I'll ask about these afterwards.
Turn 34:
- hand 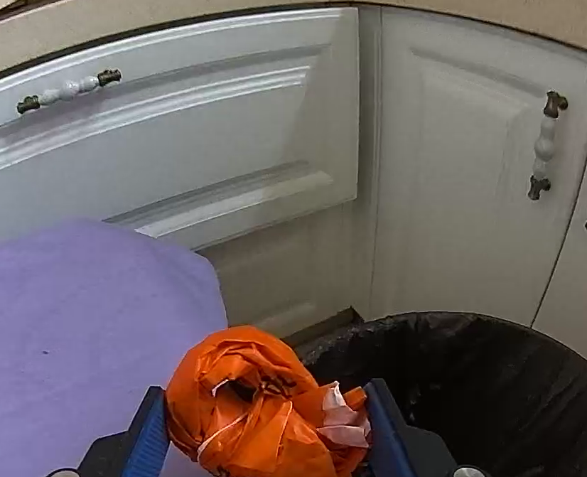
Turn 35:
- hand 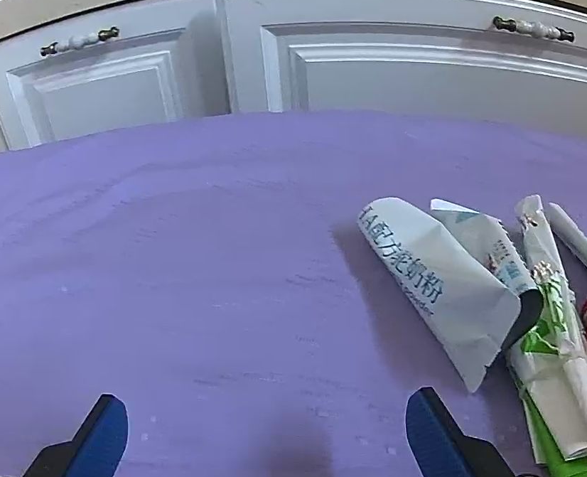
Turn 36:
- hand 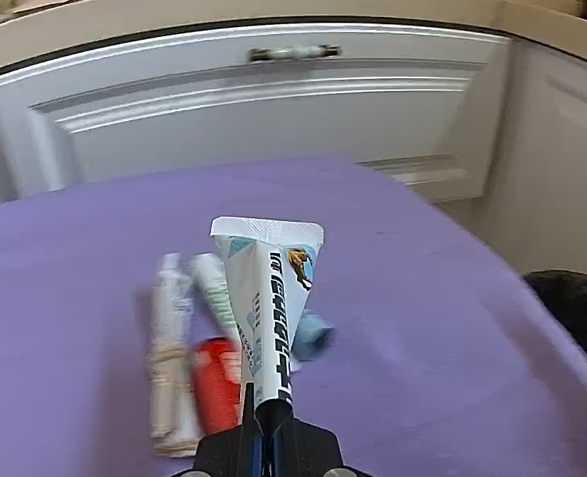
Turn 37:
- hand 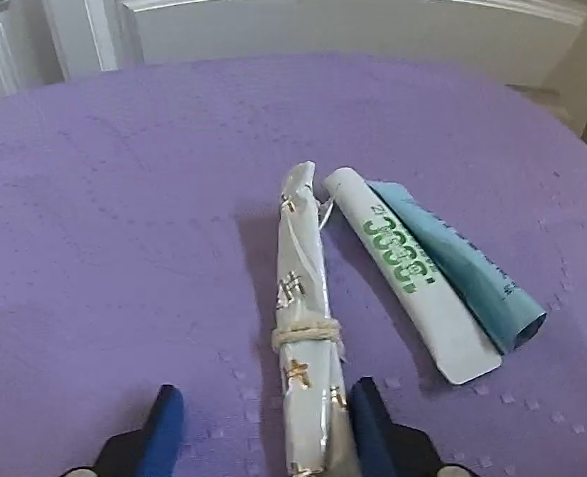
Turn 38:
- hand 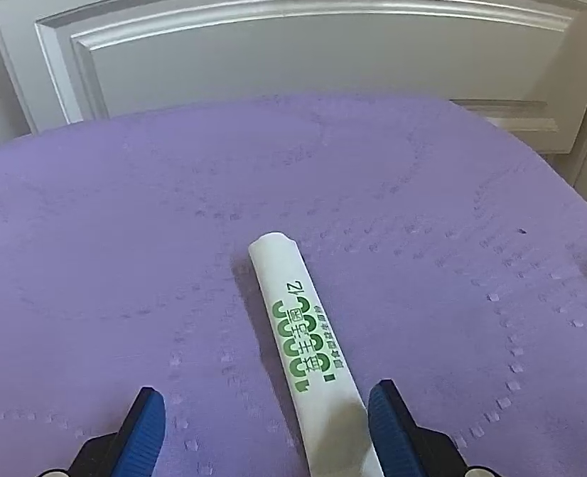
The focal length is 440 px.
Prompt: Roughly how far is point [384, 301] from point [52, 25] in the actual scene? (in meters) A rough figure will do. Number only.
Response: 0.42

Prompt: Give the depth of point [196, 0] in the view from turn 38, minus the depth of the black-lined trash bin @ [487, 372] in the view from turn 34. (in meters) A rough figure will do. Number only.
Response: 0.08

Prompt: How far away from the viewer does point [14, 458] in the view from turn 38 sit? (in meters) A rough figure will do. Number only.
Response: 0.11

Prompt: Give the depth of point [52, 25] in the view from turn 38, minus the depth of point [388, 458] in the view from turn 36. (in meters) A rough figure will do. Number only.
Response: 0.20

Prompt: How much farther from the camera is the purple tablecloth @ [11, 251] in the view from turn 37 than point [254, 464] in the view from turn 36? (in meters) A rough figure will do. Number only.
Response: 0.08

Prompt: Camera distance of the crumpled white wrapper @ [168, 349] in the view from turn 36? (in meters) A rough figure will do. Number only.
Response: 0.19

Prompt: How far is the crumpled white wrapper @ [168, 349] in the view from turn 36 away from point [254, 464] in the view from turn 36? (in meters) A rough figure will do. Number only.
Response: 0.13

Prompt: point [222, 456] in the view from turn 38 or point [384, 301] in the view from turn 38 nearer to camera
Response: point [222, 456] in the view from turn 38

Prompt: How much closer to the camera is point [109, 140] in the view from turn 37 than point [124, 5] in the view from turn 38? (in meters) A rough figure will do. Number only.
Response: 0.15

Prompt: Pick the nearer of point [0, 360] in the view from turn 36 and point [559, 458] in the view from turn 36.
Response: point [559, 458] in the view from turn 36

